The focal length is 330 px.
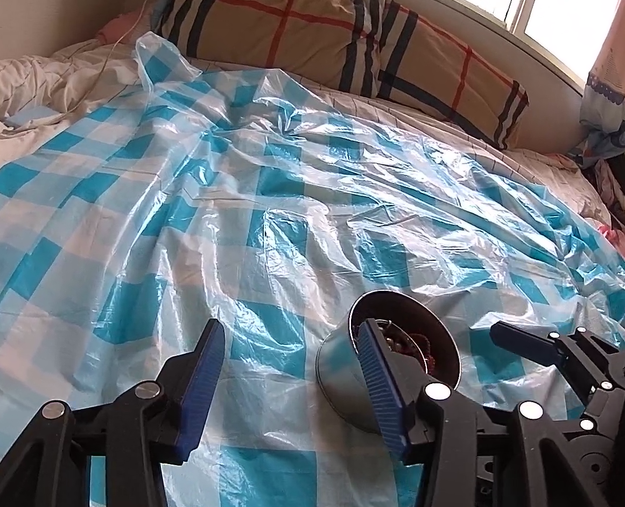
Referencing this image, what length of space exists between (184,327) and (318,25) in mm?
835

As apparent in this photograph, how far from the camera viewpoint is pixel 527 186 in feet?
2.345

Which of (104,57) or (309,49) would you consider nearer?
(104,57)

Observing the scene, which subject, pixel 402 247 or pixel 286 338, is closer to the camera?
pixel 286 338

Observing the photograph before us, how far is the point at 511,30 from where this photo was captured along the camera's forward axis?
3.055ft

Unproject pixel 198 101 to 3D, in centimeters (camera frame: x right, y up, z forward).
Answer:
(-20.7, 28.1, 54.3)

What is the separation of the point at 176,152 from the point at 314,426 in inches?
13.18

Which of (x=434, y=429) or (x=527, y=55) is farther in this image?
(x=527, y=55)

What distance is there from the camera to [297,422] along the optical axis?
0.610 ft

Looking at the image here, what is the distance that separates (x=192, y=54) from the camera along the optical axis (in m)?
0.726

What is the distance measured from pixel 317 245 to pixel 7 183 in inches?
12.48

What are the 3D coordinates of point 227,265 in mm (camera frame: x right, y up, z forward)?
(-68, -10, 259)

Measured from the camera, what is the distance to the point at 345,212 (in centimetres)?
37.1

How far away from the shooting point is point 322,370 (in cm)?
22.1

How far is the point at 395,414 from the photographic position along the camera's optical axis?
7.8cm

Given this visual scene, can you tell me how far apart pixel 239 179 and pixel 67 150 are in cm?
22.0

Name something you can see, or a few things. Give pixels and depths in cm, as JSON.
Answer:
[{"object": "tin", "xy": [337, 380], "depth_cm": 20.6}, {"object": "plaid pillow", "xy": [323, 28], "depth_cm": 72.7}, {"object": "plastic sheet", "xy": [162, 227], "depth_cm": 26.7}]

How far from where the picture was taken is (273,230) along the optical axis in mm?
308
